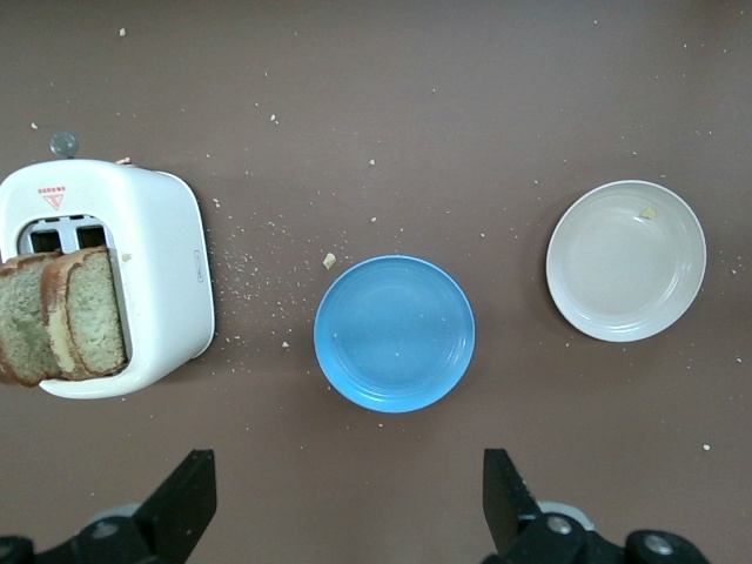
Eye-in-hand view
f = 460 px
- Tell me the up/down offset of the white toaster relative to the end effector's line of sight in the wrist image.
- 5.4 cm up
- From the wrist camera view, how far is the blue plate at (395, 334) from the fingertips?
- 41.4 cm
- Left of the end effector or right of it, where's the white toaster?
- left
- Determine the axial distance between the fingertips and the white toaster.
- 27.8 cm
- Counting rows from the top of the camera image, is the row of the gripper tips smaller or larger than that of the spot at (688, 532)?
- smaller
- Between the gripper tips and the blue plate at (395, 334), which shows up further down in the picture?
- the gripper tips
